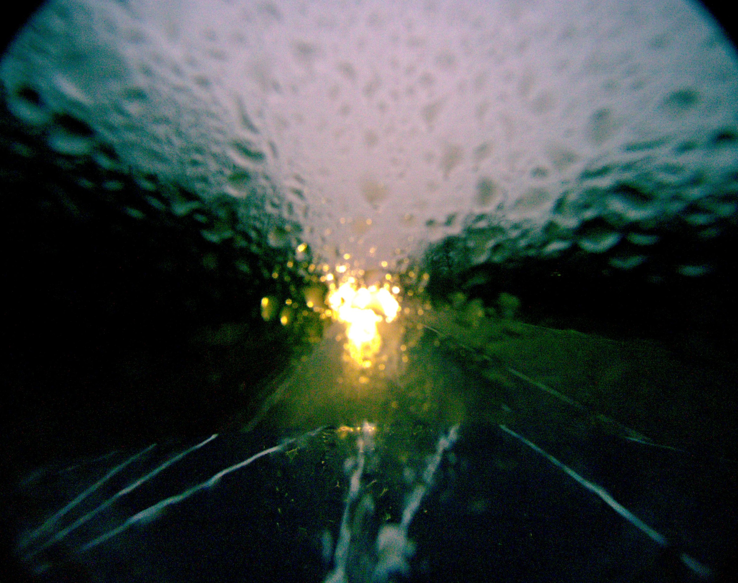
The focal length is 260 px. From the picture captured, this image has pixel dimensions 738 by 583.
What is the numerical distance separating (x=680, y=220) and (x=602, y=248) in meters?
3.89

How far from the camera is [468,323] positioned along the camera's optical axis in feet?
39.6

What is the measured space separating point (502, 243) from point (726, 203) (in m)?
29.4

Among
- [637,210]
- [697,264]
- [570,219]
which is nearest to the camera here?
[697,264]

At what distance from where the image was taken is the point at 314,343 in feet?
28.9

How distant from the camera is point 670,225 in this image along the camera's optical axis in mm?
10279

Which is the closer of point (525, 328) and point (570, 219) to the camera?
point (525, 328)

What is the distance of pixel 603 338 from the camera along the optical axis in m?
7.84

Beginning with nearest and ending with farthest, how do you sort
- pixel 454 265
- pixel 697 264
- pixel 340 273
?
1. pixel 340 273
2. pixel 697 264
3. pixel 454 265

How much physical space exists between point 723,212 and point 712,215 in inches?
52.0

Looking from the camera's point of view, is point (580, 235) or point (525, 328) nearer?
point (525, 328)

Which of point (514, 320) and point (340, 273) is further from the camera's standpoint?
point (514, 320)

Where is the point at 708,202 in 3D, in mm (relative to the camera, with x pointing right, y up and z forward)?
(11864, 3213, 9090)

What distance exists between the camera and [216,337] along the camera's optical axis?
10.3 meters

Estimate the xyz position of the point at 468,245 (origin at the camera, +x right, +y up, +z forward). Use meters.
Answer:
(15.52, 7.71, 41.04)

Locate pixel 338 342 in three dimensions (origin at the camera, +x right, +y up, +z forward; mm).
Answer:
(-1064, -1637, 8751)

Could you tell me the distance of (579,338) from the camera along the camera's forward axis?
7.90 metres

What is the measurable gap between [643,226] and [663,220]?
4.04 feet

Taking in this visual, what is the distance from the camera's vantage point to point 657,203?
725 inches

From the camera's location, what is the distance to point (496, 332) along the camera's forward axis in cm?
957

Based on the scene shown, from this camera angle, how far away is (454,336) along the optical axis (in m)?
9.22

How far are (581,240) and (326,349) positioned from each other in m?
16.1

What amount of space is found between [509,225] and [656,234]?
30.6m
